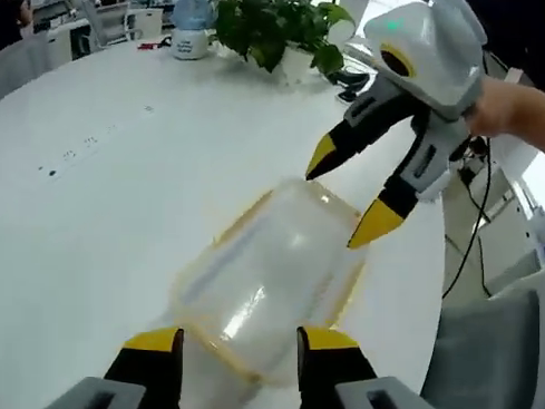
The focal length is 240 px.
**What's the distance from my viewpoint to the potted plant @ [276, 22], in mm? Use a full sentence.**
The distance from the camera to the potted plant @ [276, 22] is 413 mm.

**How far is it from the potted plant @ [276, 22] over to the blue-and-white jug @ [190, 32], in mm? Use a full sentence.**
The blue-and-white jug @ [190, 32] lies at a distance from the potted plant @ [276, 22] of about 276 mm.

**From where this photo was taken, how far away is pixel [388, 381], in mm? Use a full sentence.**
The range from the camera to pixel [388, 381] is 52 mm.

**From the camera's point of view, is pixel [196, 358] more than 120 mm away?**
Yes.

**How far is pixel [412, 226] away from pixel [134, 204], in mm? Use a full sentence.**
Pixel [412, 226] and pixel [134, 204] sit about 435 mm from each other.

